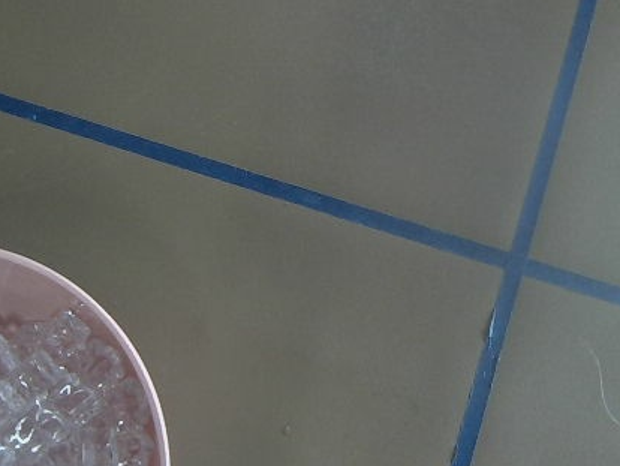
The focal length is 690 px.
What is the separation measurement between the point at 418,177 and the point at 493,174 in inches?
1.71

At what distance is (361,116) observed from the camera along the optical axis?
40.5cm

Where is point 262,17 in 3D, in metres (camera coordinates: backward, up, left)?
(-0.413, 0.129, 0.028)

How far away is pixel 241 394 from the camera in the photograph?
1.247 ft

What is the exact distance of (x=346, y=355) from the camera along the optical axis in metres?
0.384

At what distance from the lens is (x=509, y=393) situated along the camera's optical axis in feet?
1.254

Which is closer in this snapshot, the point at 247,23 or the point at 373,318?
the point at 373,318

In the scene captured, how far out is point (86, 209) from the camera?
1.294 feet

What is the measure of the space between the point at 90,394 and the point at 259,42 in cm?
21.9

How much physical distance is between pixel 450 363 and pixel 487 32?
19.7 centimetres

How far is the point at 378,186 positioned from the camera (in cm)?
39.9

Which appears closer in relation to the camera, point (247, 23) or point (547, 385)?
point (547, 385)

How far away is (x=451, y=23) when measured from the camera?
1.359 feet

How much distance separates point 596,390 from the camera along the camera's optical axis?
383 millimetres

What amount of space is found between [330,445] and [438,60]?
230 millimetres

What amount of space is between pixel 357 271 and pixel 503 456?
127 millimetres

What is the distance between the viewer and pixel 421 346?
1.264 ft

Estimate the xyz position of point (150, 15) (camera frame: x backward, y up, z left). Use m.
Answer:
(-0.412, 0.130, 0.095)

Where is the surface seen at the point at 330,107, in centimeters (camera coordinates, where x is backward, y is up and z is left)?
(-40.5, 7.4, -1.2)

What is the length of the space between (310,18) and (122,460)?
0.876 ft
